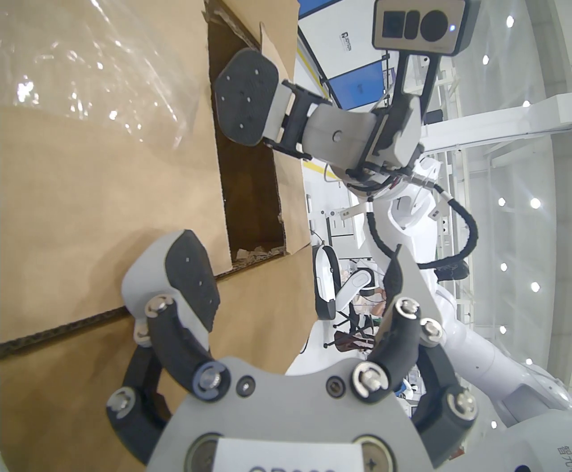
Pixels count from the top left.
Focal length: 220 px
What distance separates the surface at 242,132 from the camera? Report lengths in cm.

That's 15.3 cm.

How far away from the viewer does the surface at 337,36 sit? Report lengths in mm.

About 2773 mm from the camera.

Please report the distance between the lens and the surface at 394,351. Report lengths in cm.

Its depth is about 6.7 cm.

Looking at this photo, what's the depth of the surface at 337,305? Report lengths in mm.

Roughly 2135 mm.

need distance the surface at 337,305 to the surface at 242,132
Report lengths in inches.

Around 85.8 in, point to point.

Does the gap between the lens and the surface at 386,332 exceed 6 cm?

yes

